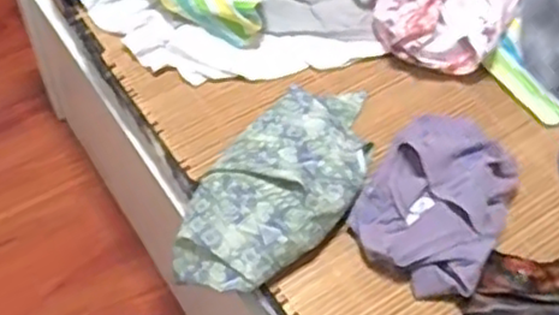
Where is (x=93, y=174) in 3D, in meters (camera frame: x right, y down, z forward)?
(-0.347, 0.032, 1.348)

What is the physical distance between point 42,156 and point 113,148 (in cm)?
14.7

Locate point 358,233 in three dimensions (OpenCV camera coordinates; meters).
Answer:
(0.085, 0.081, 0.790)

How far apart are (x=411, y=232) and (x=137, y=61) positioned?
0.420 metres

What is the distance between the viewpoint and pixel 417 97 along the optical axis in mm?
935

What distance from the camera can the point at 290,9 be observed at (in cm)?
97.2

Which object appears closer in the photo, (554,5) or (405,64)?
(554,5)

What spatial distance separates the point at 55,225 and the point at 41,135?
0.200 m

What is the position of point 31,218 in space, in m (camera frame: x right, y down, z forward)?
(-0.444, 0.109, 1.301)

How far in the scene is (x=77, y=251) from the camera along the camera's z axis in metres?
1.260

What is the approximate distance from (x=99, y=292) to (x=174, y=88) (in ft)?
1.471

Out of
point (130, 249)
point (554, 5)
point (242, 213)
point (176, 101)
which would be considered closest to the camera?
point (554, 5)

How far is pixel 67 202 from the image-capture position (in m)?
1.318

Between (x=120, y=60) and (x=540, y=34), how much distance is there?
0.643 meters

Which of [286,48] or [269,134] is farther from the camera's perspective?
[286,48]

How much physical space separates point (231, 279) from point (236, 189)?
10.0 centimetres

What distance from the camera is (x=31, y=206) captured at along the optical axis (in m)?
1.313

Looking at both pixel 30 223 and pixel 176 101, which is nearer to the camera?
pixel 176 101

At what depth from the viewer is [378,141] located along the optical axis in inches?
35.17

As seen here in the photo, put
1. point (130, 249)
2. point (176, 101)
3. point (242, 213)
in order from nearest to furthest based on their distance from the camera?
point (242, 213) → point (176, 101) → point (130, 249)

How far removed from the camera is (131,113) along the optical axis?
941mm

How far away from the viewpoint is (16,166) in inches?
53.43

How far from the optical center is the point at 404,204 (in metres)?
0.811
